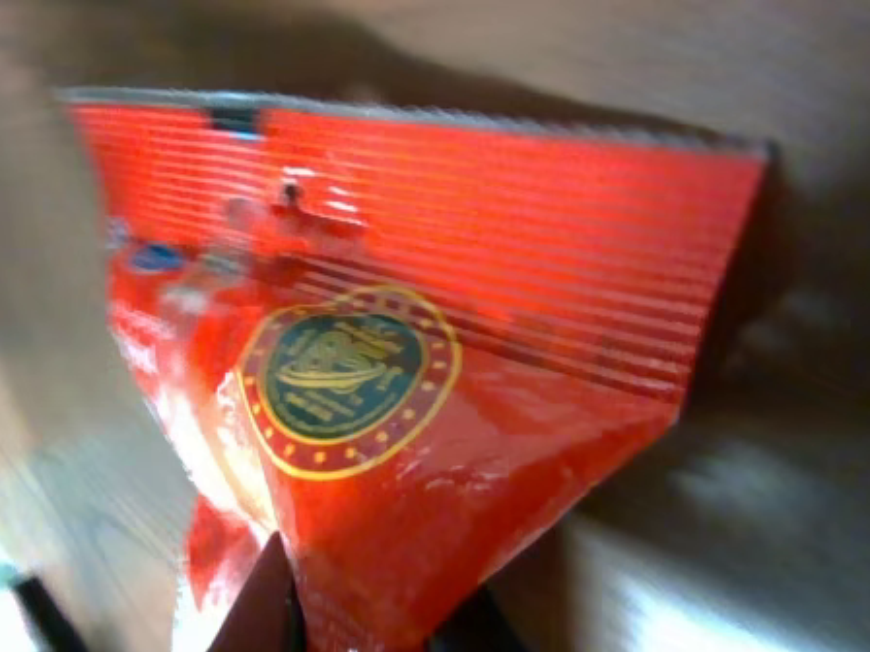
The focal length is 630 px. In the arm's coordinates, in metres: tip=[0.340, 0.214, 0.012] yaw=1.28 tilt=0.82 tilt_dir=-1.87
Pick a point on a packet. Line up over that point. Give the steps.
Packet: at (412, 282)
Going straight down, the gripper lands at: (455, 505)
Offset right in the image: about -0.009 m
Offset up in the image: about 0.040 m
Image right, in the arm's axes = (cos(yaw), sin(yaw)) = (cos(1.28), sin(1.28)) = (0.287, 0.958)
Image up, in the arm's axes = (-sin(yaw), cos(yaw)) = (-0.958, 0.287)
Move = offset right * image right + offset up * image up = -0.009 * (0.287, 0.958) + 0.040 * (-0.958, 0.287) = (-0.041, 0.003) m
Target = tip + move = (0.340, 0.214) + (-0.041, 0.003) = (0.299, 0.217) m
Distance to move = sqrt((-0.041)^2 + 0.003^2) = 0.041 m
Lined up to begin with (within 0.02 m)? 0.041 >= 0.02, so no
